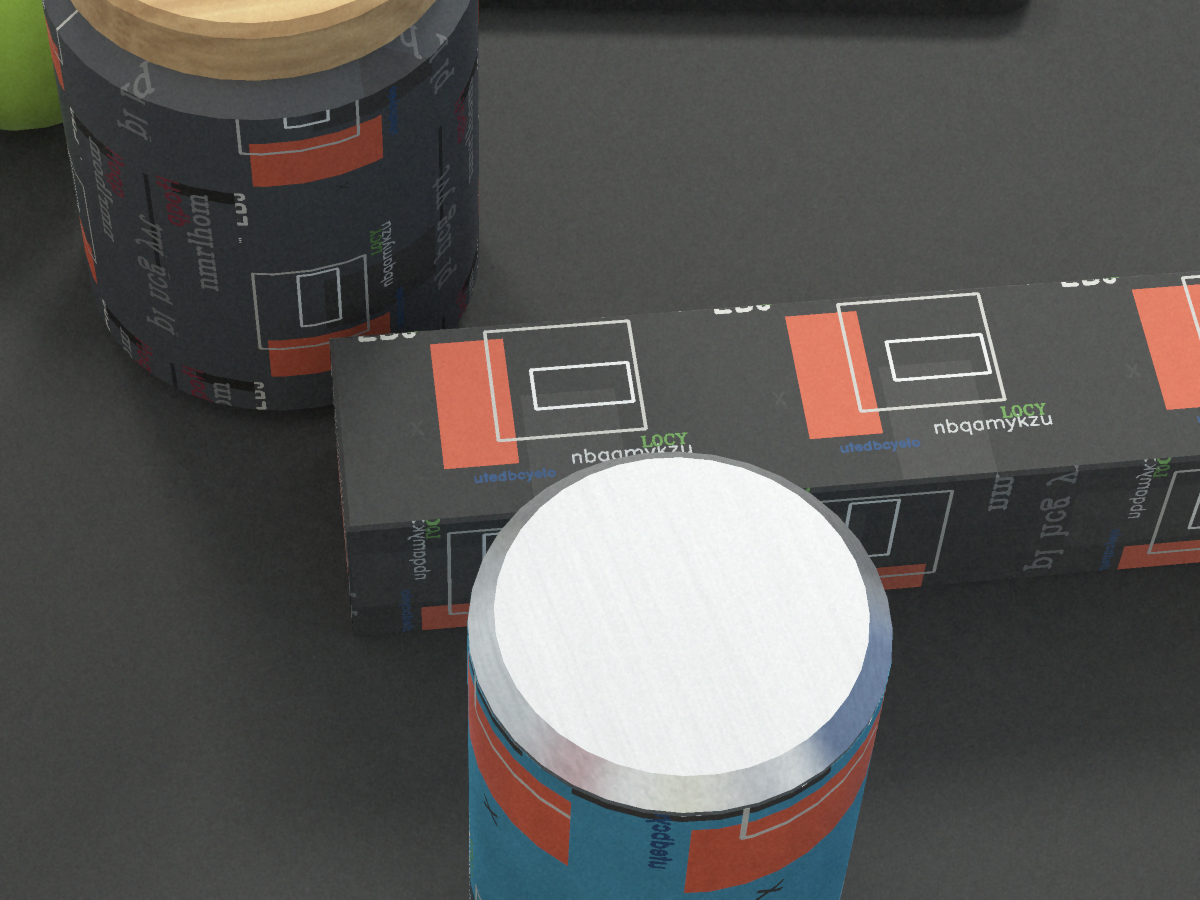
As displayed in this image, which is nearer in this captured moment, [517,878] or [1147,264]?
[517,878]

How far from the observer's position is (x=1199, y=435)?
22.82 inches

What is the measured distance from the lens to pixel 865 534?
58.4 cm

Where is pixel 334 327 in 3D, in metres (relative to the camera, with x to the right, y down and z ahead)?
(-0.054, -0.025, 0.598)

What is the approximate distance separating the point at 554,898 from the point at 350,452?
0.128m

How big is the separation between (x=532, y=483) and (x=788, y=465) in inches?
1.97

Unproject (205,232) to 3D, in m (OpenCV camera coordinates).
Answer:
(-0.077, -0.042, 0.571)

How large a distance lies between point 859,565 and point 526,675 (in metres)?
0.056

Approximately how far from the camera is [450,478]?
0.568 metres

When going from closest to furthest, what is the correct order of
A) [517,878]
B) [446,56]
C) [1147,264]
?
1. [517,878]
2. [446,56]
3. [1147,264]

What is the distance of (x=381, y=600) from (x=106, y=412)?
83mm

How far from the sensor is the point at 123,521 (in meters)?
0.606

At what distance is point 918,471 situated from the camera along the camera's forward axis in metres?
0.572

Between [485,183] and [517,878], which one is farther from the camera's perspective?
[485,183]

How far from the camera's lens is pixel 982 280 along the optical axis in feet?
2.136

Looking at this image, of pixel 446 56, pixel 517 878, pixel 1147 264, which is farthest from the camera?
pixel 1147 264

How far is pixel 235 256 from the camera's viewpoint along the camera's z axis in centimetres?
57.5

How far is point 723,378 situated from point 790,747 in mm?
155

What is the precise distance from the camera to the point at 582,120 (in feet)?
2.213

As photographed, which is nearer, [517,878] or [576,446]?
[517,878]

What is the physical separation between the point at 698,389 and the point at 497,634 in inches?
5.61

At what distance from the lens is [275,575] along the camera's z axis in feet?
1.968

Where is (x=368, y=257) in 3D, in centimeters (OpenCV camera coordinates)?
(-4.6, -3.8, 58.5)
